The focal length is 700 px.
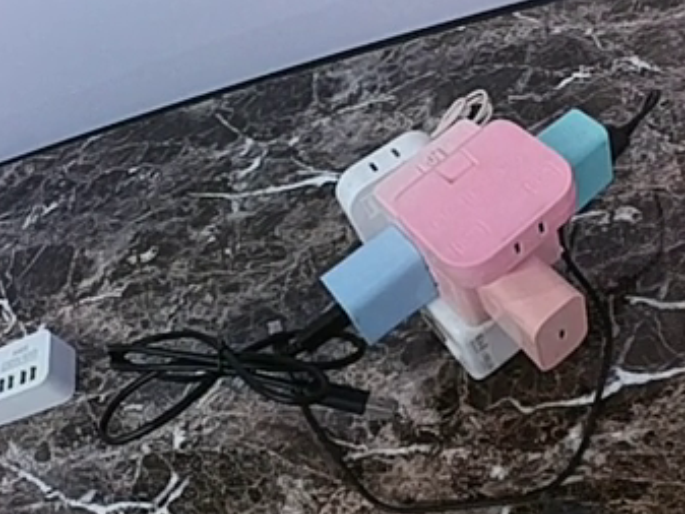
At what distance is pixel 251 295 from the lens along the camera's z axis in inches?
18.40

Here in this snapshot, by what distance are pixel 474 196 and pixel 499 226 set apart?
0.061 ft

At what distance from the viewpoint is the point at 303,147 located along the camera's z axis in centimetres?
53.1

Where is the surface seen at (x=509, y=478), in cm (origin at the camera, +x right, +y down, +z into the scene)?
(8.6, 11.2, 33.6)

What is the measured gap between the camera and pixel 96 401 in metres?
0.461

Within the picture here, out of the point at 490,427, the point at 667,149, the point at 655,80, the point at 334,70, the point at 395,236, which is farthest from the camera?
the point at 334,70

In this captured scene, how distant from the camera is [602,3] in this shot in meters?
0.496

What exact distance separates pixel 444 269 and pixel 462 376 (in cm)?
12.4

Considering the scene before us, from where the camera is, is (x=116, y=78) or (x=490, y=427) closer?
(x=490, y=427)

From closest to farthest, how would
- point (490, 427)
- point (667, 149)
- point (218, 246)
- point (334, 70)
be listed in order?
1. point (490, 427)
2. point (667, 149)
3. point (218, 246)
4. point (334, 70)

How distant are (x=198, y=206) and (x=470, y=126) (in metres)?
0.284

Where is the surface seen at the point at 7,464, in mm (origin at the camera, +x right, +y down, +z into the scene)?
(-240, 158, 456)

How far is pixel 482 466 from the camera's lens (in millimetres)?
345

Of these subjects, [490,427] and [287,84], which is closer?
[490,427]

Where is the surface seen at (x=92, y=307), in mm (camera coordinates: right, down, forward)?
(-193, 42, 518)

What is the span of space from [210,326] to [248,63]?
0.270m

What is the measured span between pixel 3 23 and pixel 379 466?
0.520m

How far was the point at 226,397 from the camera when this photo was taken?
42.7cm

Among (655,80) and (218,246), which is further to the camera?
(218,246)

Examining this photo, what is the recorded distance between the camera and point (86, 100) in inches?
25.93

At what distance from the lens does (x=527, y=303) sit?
0.888 feet

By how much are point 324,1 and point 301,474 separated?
0.381m

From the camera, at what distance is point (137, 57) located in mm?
611
